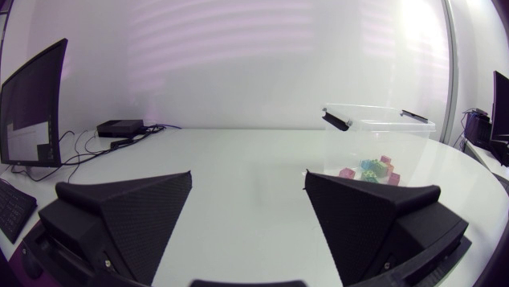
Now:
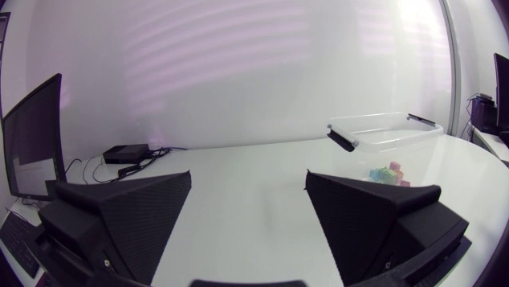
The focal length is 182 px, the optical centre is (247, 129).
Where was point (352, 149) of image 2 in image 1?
[345, 128]
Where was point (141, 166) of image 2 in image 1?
[134, 140]
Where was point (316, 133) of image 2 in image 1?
[310, 124]
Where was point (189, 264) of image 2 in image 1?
[175, 233]
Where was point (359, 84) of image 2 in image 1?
[356, 81]
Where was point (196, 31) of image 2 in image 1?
[203, 14]
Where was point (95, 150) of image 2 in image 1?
[89, 124]
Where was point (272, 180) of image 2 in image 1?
[264, 161]
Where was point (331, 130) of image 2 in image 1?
[327, 113]
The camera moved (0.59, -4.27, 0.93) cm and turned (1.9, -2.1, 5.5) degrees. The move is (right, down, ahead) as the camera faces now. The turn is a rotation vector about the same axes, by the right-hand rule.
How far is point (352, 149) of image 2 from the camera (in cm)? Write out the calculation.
Match in image 1: (345, 128)
Lens distortion: too large to triangulate
Estimated depth ≈ 27.4 cm
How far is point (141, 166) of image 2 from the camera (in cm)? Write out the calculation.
Match in image 1: (134, 140)
Lens distortion: too large to triangulate
Estimated depth ≈ 65.7 cm
